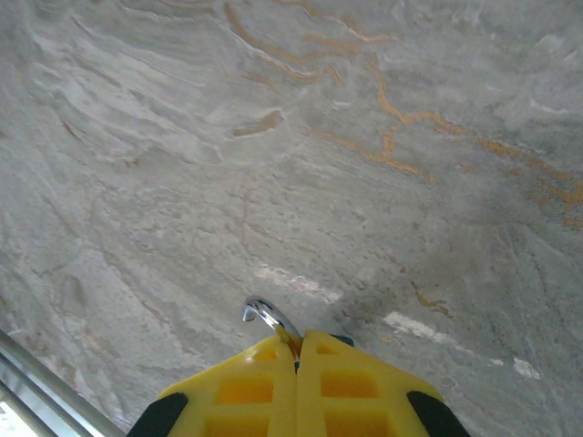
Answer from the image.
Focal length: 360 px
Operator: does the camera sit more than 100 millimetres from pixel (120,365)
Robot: Yes
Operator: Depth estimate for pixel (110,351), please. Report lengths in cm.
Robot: ~21.7 centimetres
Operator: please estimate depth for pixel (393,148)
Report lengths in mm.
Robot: ~114 millimetres
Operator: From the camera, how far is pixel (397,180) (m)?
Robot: ~0.115 metres
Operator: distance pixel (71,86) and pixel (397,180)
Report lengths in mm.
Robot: ~192 millimetres
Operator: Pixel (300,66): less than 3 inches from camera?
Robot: No
